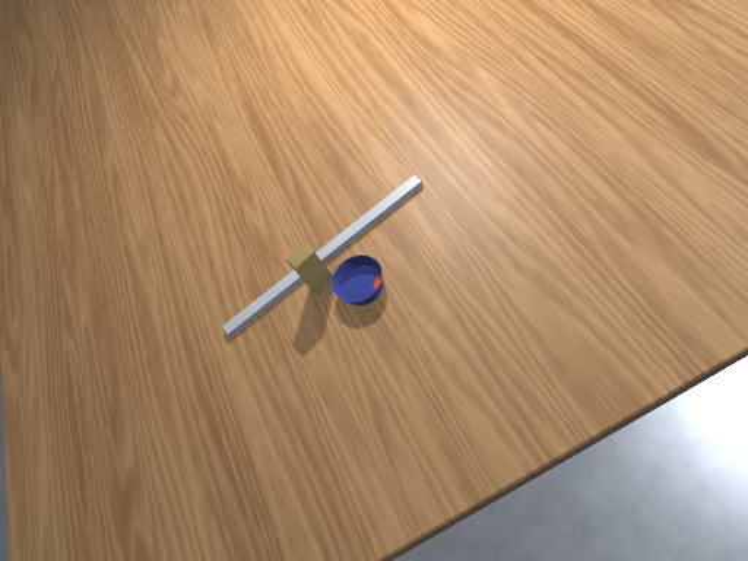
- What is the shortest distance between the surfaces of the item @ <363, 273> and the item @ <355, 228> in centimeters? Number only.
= 3
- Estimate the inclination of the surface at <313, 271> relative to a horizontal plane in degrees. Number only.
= 90
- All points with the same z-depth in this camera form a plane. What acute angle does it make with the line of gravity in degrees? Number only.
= 57
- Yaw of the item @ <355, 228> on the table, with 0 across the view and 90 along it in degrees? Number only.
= 35
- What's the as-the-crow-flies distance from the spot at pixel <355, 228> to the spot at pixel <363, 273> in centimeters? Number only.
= 6
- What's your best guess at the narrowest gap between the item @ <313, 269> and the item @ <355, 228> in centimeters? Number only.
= 1
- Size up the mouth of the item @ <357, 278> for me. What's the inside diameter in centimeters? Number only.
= 5
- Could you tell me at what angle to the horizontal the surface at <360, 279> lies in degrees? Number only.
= 0
